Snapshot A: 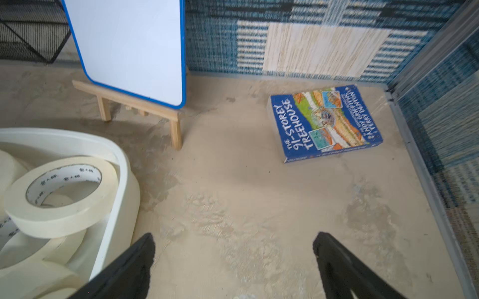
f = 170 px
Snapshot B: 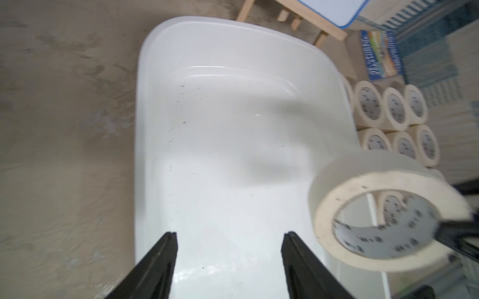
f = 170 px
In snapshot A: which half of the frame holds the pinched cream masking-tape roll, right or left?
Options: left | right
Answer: left
